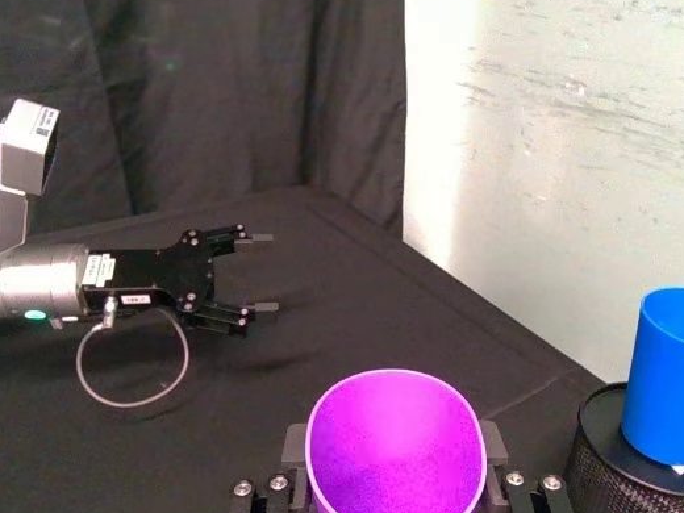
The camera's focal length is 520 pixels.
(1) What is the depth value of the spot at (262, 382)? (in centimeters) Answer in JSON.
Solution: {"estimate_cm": 47.7}
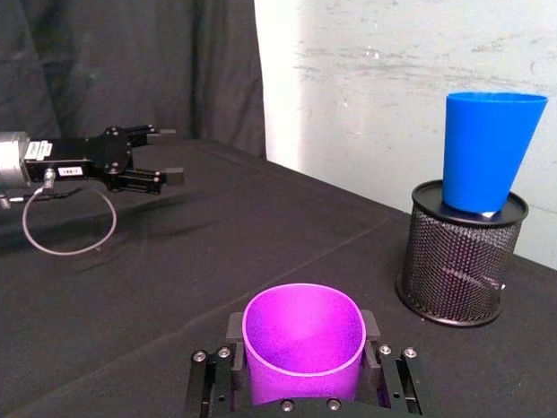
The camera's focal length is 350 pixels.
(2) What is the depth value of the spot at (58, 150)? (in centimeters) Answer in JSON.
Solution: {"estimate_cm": 35.6}
